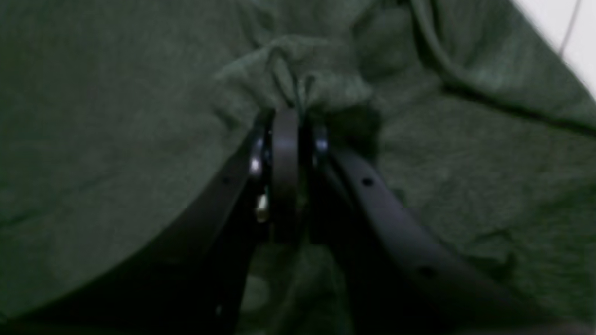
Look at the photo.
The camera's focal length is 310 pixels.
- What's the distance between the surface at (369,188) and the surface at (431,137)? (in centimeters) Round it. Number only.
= 7
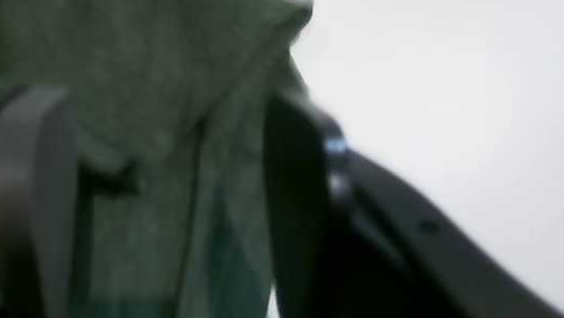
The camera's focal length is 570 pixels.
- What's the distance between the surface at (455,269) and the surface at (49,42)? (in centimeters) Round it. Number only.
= 12
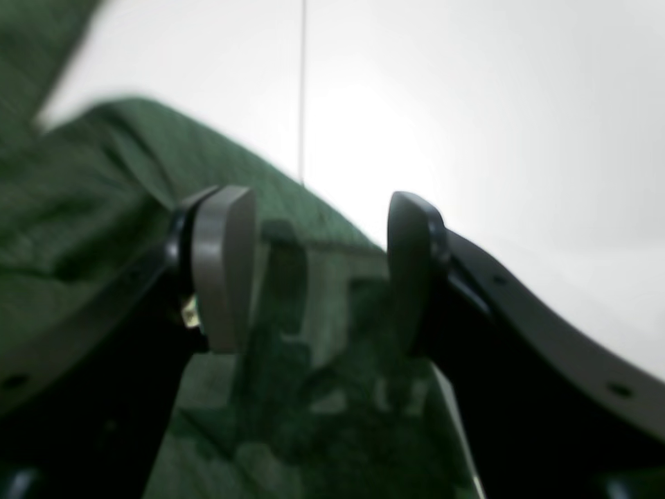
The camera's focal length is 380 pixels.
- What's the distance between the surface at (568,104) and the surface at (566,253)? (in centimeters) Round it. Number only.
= 6
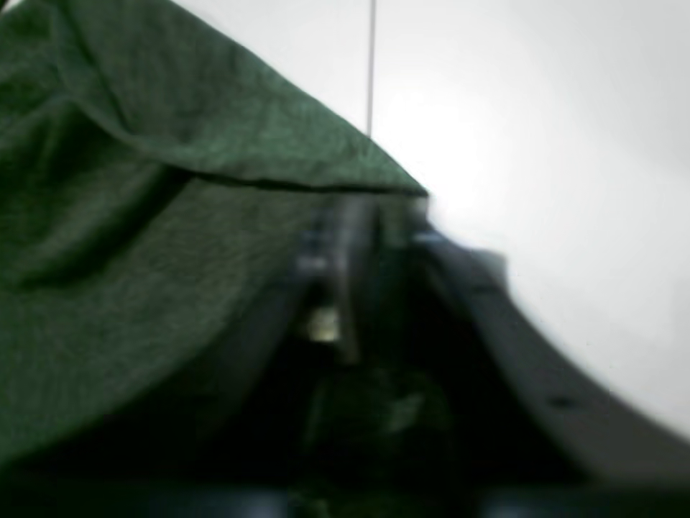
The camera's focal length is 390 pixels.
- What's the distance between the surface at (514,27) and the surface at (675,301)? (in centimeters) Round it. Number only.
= 9
